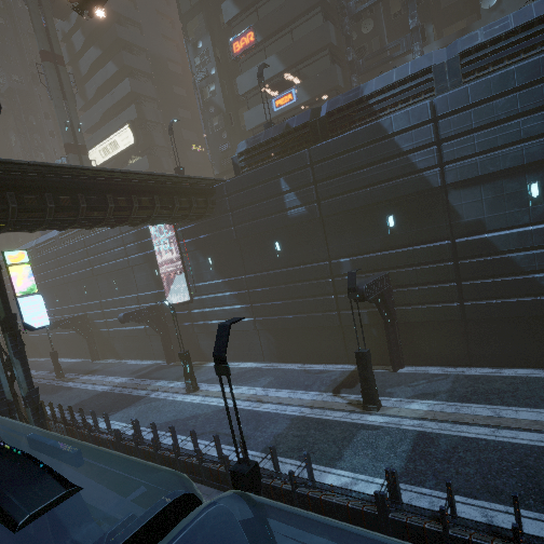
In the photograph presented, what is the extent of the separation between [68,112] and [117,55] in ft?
37.4

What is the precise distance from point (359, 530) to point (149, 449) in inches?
321

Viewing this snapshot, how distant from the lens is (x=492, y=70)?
14263 millimetres

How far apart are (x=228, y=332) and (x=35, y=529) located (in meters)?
4.37

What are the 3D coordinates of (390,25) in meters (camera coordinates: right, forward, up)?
(9.17, 28.47, 19.05)

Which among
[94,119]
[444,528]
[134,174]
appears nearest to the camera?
[444,528]

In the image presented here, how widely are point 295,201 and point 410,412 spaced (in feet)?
39.4

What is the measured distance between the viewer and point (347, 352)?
19346mm

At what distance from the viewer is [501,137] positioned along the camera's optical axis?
45.8 feet

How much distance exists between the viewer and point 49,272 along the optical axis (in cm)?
3739

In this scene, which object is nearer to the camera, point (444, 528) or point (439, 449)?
point (444, 528)

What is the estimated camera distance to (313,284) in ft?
64.0

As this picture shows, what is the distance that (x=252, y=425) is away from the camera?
14.2 meters

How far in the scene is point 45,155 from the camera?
201 feet

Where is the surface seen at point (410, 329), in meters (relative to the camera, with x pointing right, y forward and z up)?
(6.89, 17.08, -2.93)

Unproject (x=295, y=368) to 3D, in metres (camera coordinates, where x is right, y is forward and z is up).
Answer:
(1.37, 20.30, -5.84)

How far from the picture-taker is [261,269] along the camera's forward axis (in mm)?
21642

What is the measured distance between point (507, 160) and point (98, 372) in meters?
31.4

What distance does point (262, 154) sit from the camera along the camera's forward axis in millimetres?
20623

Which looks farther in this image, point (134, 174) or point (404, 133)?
point (134, 174)

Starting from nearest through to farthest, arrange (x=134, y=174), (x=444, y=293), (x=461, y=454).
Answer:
(x=461, y=454), (x=444, y=293), (x=134, y=174)

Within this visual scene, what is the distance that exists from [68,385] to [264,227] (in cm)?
2058
